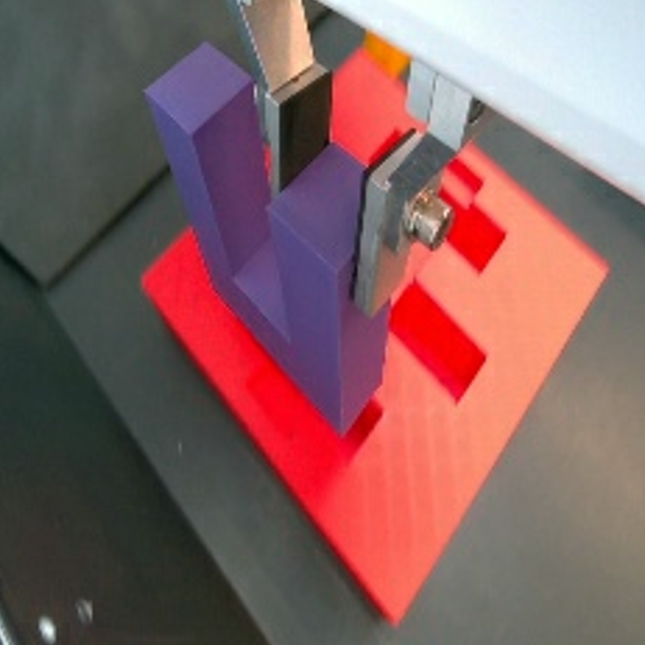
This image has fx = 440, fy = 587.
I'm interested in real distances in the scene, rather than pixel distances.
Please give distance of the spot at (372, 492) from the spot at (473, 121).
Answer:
The spot at (372, 492) and the spot at (473, 121) sit about 18.8 cm from each other.
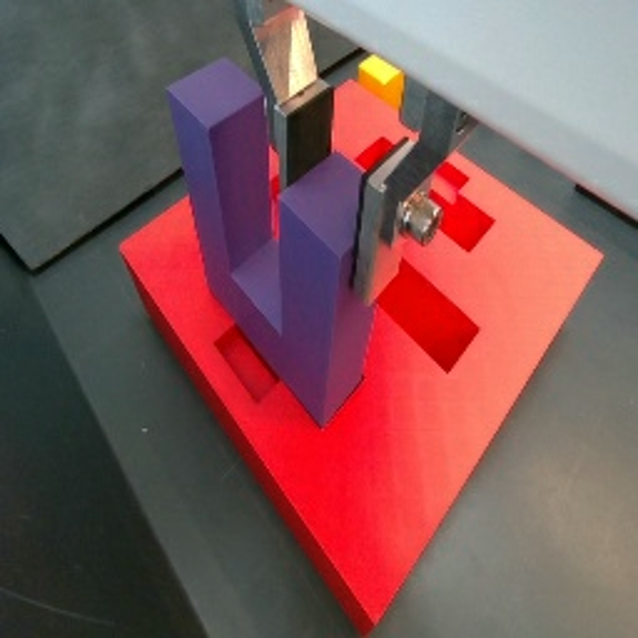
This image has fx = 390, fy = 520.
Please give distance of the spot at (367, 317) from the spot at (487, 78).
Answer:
The spot at (367, 317) and the spot at (487, 78) sit about 10.9 cm from each other.
